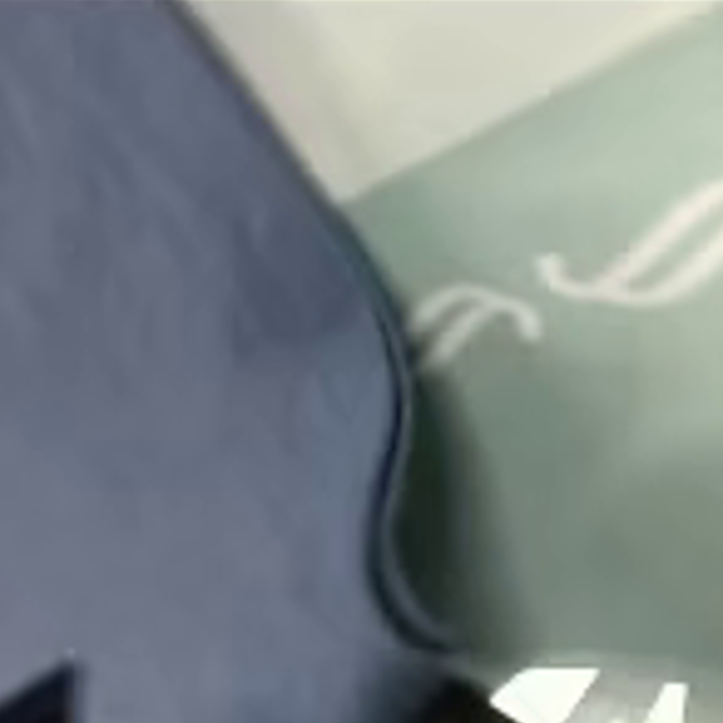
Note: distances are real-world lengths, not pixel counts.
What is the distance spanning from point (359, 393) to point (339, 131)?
0.038 m

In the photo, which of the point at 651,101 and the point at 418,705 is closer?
the point at 651,101

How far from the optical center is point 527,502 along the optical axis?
15.6 cm

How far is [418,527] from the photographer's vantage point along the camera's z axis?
0.555ft

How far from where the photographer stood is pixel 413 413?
0.527 feet

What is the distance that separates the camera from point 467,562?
0.544 ft

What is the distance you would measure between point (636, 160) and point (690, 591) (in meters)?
0.057

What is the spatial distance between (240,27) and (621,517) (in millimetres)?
81

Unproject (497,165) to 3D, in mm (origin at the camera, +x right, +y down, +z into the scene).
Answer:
(16, -23, 139)

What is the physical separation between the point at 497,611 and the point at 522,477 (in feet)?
0.081

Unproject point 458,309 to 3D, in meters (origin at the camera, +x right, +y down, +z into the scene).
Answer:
(0.012, -0.007, 0.148)

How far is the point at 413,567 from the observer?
0.569ft

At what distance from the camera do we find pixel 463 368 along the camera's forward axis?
0.499 ft

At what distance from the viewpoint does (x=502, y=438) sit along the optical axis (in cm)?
15.3

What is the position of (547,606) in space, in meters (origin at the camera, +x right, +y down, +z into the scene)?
(0.026, 0.035, 0.162)

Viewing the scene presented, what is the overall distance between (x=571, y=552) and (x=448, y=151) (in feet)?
0.184

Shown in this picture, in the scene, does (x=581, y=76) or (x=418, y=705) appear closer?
(x=581, y=76)

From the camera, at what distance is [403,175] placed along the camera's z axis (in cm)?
14.6

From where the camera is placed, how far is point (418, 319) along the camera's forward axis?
0.153 metres
